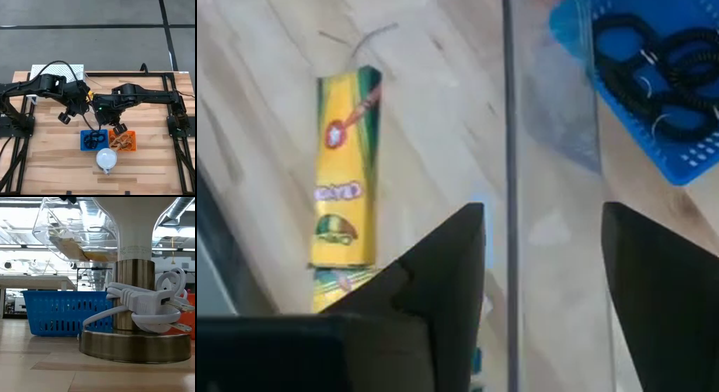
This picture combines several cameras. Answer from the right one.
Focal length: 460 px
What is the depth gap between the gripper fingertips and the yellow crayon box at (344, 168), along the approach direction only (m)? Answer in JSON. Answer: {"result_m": 0.109}
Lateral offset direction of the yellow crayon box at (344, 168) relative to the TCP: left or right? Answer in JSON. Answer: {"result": "left"}
